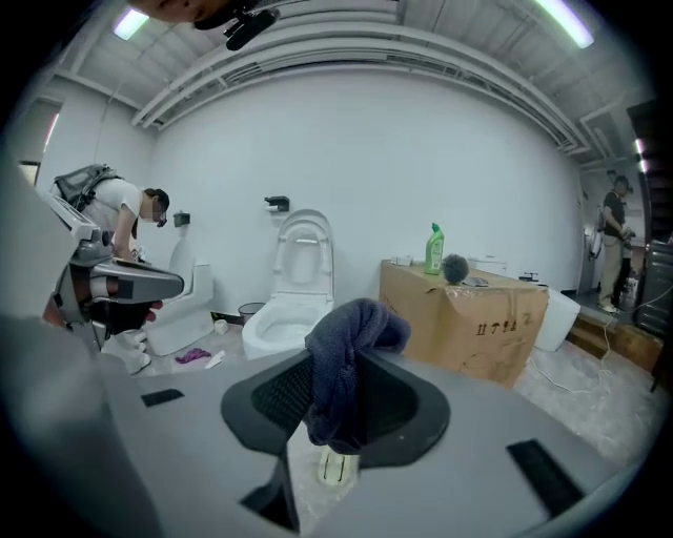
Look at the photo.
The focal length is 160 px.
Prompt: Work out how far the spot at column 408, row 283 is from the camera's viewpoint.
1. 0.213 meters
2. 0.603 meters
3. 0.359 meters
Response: 2.

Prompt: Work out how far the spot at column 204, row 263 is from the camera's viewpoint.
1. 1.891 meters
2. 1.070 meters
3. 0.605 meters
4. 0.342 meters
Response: 2.

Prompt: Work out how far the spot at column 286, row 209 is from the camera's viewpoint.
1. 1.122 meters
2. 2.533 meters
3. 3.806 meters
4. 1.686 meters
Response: 1.

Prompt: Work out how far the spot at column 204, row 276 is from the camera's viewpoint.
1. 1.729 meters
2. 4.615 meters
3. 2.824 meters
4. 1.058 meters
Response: 4.

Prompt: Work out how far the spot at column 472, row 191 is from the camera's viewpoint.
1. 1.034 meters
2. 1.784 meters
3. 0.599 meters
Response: 1.

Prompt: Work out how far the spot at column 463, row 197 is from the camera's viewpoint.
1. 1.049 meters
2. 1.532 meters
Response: 1.

